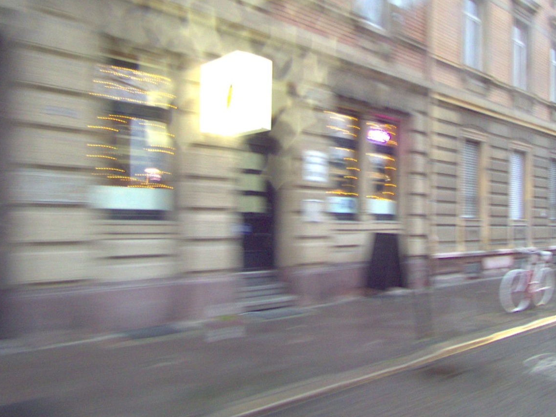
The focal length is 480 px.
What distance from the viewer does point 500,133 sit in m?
12.6

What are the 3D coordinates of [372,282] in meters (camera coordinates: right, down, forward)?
(1.77, 1.33, 8.93)

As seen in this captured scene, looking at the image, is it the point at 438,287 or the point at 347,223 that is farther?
the point at 438,287

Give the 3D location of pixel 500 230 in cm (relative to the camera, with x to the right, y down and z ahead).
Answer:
(585, 56, 1242)

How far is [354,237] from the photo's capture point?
9.22 meters

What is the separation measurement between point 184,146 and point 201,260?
1578mm

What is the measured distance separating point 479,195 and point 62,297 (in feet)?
33.2

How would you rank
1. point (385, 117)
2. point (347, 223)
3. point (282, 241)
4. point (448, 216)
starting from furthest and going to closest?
point (448, 216) > point (385, 117) > point (347, 223) > point (282, 241)

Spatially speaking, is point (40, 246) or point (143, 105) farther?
point (143, 105)

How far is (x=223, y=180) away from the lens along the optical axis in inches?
285

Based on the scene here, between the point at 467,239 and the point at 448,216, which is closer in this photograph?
the point at 448,216

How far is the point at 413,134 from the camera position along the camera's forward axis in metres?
10.2

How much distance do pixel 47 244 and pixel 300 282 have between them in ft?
12.9

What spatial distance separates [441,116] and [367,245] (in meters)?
3.56

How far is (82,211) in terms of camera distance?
19.5 feet

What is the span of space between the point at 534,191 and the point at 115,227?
1202 cm

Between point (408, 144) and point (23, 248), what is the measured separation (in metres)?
7.50

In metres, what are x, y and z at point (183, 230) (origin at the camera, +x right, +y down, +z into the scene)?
(-1.34, 0.30, 6.94)

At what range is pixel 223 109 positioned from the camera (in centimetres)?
707

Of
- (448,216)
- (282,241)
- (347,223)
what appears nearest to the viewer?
(282,241)

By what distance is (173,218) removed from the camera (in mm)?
7065

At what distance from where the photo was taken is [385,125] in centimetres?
1108

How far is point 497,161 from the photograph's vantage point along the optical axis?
40.6 feet
